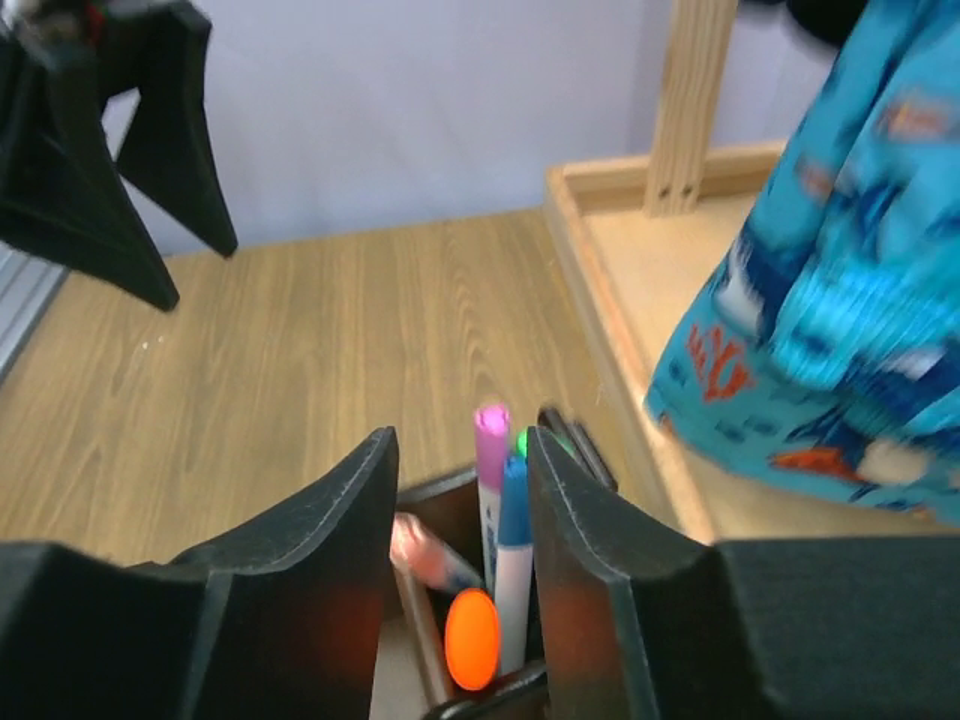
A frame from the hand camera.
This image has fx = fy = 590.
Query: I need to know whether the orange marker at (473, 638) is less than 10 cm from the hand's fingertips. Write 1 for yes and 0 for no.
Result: 1
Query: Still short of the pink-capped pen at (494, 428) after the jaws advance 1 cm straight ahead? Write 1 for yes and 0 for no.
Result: 1
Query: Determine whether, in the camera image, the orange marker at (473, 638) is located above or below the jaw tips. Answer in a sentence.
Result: In the camera image, the orange marker at (473, 638) is below the jaw tips.
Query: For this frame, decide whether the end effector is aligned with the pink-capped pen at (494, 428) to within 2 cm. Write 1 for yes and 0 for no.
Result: 0
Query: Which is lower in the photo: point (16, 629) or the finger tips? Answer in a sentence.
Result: Point (16, 629) is lower in the photo.
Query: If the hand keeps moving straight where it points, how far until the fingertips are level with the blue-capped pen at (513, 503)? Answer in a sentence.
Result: In the gripper's forward direction, the gap from the tips to the blue-capped pen at (513, 503) measures 0.7 cm.
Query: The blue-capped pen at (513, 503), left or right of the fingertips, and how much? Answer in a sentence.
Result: Compared with the fingertips, the blue-capped pen at (513, 503) sits off to the side by 1.6 cm right.
